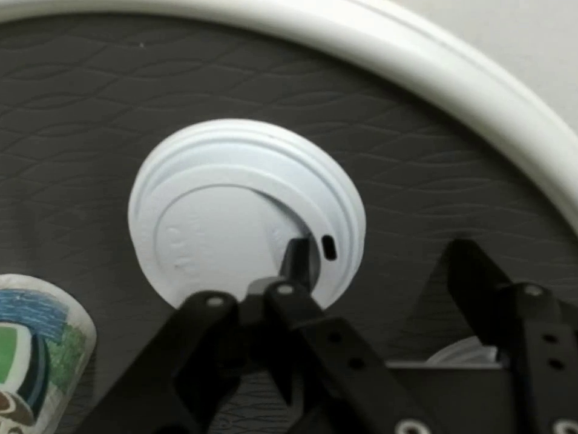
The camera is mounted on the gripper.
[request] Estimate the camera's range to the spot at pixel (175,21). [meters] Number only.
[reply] 0.141
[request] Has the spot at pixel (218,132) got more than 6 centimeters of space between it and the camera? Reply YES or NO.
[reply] YES.
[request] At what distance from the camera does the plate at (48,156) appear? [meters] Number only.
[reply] 0.174
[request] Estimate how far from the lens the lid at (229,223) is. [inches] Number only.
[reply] 6.0
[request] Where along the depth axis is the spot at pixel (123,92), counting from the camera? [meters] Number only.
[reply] 0.156
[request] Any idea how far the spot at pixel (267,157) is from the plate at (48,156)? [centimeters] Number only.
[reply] 9.1
